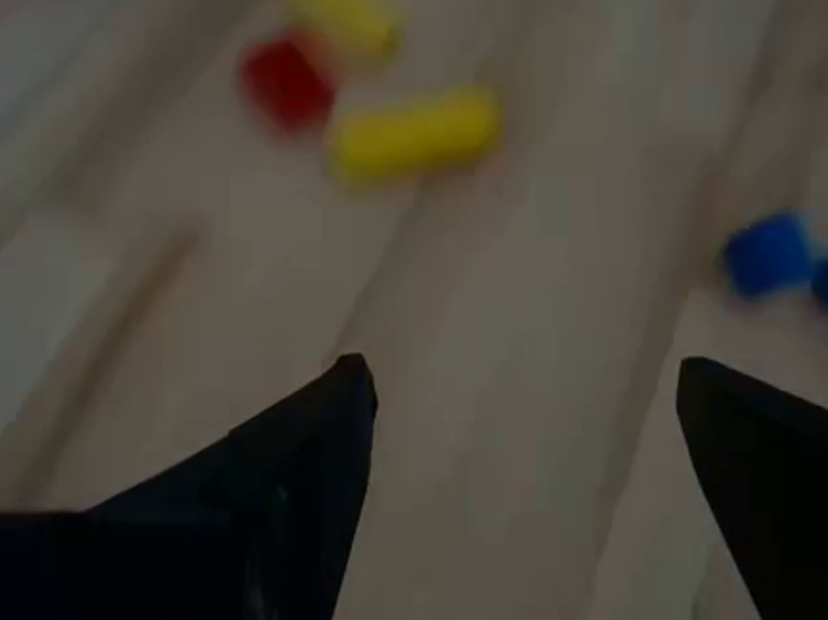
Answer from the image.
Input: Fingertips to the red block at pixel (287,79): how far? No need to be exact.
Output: Measured from the fingertips, the red block at pixel (287,79) is 21 cm away.
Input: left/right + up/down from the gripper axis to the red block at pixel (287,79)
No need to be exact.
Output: To line the gripper up with the red block at pixel (287,79) in its own frame, it should move 9 cm to the left and 5 cm up.
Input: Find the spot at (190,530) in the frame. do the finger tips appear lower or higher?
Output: In the frame, the finger tips appear higher than the spot at (190,530).
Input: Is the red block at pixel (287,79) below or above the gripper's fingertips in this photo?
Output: The red block at pixel (287,79) appears above the gripper's fingertips in the photo.
